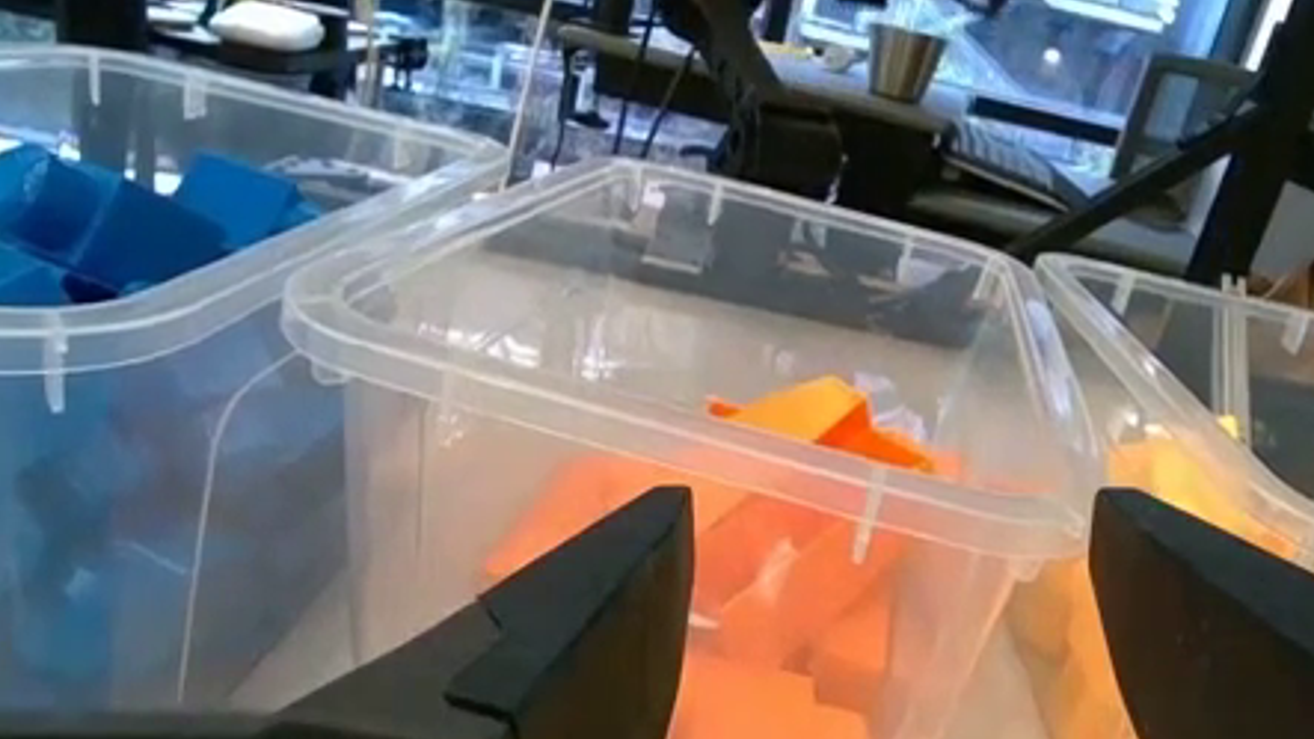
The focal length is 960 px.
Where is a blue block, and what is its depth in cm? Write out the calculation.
Pixel: (63, 209)
Edges: (75, 274), (119, 177)
Span in the image = sqrt((119 - 75)^2 + (274 - 177)^2) = 107 px
True span: about 3.2 cm
Distance = focal length * true span / span in the image = 960 * 3.2 / 107 = 28.7 cm
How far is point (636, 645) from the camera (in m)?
0.08
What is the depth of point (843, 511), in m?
0.19
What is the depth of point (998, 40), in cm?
357.5
